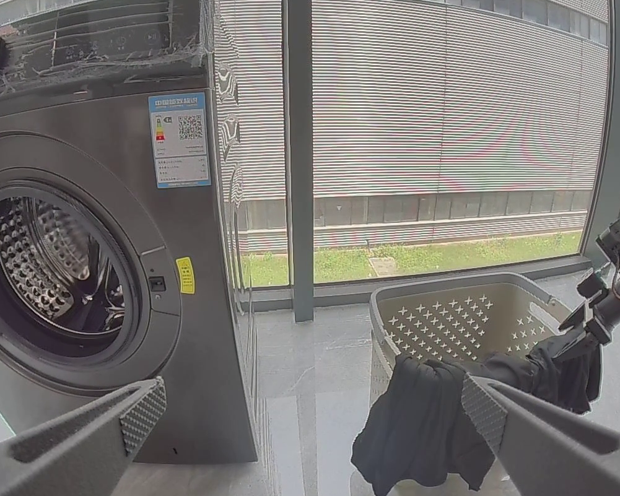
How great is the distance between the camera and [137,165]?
345 millimetres

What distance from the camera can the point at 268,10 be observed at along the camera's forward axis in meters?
0.802

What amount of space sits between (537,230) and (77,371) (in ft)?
5.507

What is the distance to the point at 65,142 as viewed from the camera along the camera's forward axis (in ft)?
1.047

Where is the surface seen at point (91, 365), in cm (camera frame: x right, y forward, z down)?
(-36.3, 46.2, 20.3)

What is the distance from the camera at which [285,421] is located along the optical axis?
0.727 metres

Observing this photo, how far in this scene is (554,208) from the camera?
1252mm

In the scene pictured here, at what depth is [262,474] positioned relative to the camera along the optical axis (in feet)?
1.959

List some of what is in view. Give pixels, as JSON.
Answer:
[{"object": "machine", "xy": [85, 243]}, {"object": "drum", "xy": [53, 267]}]

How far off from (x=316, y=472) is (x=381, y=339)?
347 millimetres

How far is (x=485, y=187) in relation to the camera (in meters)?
1.154

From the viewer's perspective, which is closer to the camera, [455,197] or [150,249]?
[150,249]

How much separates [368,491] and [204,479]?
0.333m

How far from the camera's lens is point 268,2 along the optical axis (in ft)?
2.599

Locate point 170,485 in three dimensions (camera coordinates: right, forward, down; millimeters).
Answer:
(-285, 552, 497)

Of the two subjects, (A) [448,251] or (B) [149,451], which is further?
(A) [448,251]

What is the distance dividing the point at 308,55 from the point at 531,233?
1223 mm

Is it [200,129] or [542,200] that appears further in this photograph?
[542,200]
